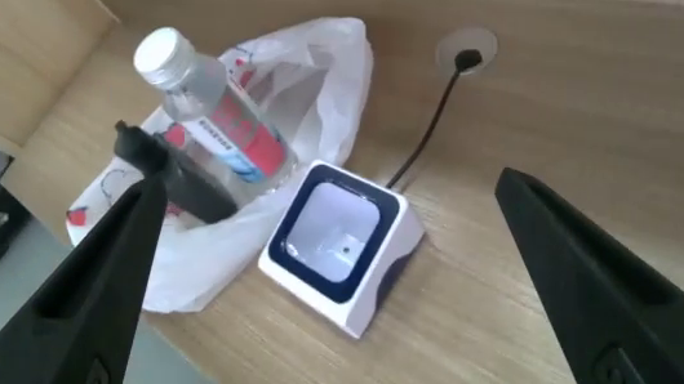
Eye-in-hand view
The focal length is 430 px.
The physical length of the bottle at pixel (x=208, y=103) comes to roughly 17.3 centimetres.
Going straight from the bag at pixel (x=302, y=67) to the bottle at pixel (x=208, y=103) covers 17.0 centimetres.
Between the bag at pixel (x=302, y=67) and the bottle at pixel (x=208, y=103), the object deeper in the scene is the bag.
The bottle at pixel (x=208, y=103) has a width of 5.4 centimetres.
